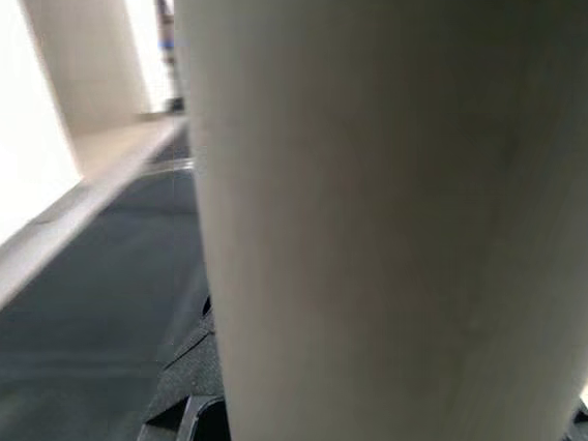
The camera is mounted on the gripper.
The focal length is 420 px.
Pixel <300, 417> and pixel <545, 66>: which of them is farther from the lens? Pixel <300, 417>
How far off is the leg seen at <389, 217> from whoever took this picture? ~0.042 meters
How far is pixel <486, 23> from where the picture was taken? ~0.034 meters
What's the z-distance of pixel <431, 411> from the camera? ~0.054 meters
